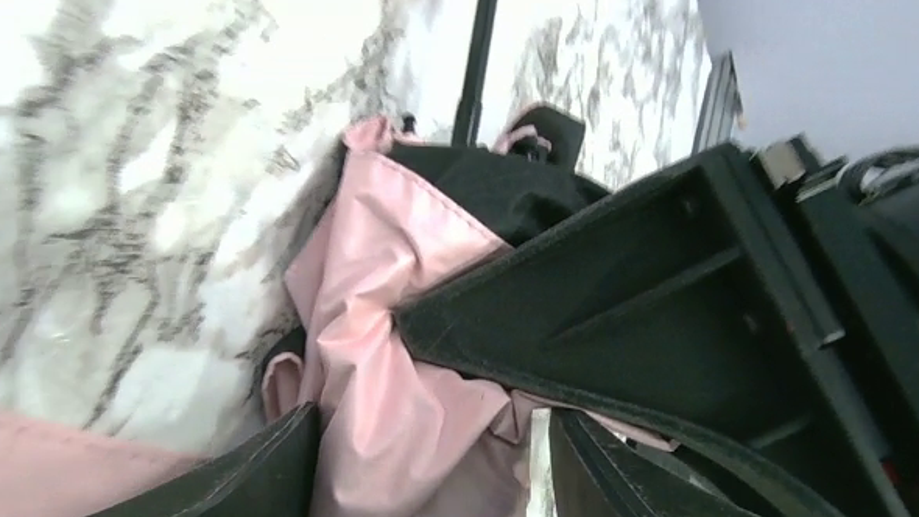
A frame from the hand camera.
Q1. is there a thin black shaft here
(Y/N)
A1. Y

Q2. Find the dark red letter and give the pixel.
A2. not found

